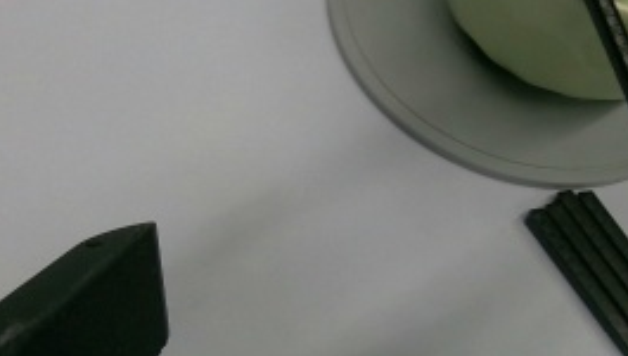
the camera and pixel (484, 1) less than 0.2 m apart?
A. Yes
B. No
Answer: A
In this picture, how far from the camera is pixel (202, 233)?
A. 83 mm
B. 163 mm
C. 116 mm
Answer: B
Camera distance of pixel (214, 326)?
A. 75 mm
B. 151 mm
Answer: B
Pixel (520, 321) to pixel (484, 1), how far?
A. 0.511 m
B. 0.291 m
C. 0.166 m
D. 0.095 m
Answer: D
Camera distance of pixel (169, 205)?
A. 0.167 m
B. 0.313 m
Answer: A
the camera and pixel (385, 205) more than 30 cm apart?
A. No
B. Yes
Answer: A
